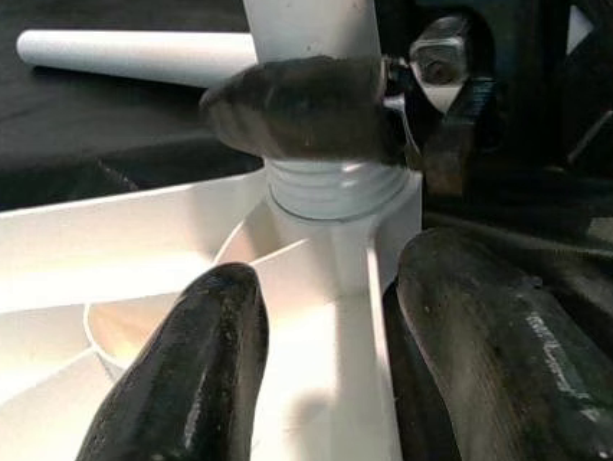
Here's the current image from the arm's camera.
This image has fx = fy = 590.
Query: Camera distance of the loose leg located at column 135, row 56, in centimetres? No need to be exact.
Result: 35 centimetres.
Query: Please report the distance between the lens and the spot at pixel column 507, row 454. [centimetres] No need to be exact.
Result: 7 centimetres.
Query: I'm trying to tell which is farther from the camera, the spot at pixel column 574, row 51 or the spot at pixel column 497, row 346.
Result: The spot at pixel column 574, row 51.
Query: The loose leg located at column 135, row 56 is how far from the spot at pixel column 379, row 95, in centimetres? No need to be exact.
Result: 26 centimetres.
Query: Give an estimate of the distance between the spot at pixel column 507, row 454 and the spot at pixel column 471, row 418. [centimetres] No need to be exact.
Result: 1 centimetre.
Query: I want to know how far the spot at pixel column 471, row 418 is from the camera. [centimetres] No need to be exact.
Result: 8 centimetres.
